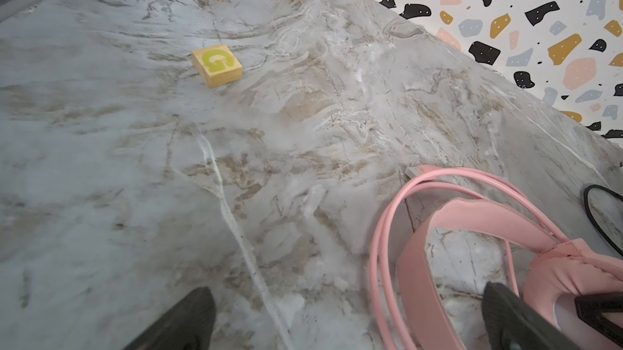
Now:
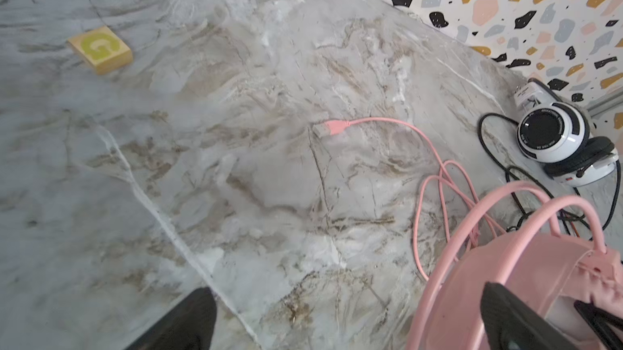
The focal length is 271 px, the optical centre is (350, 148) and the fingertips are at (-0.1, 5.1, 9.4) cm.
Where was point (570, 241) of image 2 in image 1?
out of view
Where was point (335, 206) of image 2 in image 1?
[430, 266]
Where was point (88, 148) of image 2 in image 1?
[187, 155]
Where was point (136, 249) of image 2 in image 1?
[214, 278]
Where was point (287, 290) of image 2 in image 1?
out of view
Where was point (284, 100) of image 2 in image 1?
[375, 136]
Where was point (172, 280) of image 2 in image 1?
[245, 327]
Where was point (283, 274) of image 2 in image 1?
[369, 346]
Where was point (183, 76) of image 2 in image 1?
[283, 99]
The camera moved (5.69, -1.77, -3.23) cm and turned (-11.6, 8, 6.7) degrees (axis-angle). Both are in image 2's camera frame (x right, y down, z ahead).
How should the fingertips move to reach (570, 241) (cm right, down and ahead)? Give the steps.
Match in image 1: out of view, so can't triangulate
Estimated depth ≈ 21.0 cm
Right of the camera ≈ 17.1 cm
Down from the camera ≈ 6.7 cm
From the fingertips = (right, down, depth) - fingertips = (17.1, 6.7, 21.0) - (-0.1, 5.1, 9.4) = (17.2, 1.6, 11.6) cm
Is that point where the fingertips would close? no
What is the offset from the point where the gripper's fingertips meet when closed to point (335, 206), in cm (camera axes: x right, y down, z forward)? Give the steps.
Match in image 1: (430, 266)
Lens distortion: small
Corrected for the turn = (430, 266) rotated by (11.6, -8, -6.7) degrees = (396, 196)
Parallax in x = 396 - 335 = 61 px
Pixels from centre = 396 - 350 = 46 px
Depth = (focal length * move right - pixels from centre * move ahead) / parallax = (271 * 5.69 - 46 * (-3.23)) / 61 = (1541.99 - (-148.58)) / 61 = 1690.57 / 61 = 27.7 cm
Right of the camera ≈ -1.4 cm
Down from the camera ≈ 5.5 cm
From the fingertips = (right, down, depth) - fingertips = (-1.4, 5.5, 27.7) - (-0.1, 5.1, 9.4) = (-1.3, 0.4, 18.3) cm
Is that point where the fingertips would close? no
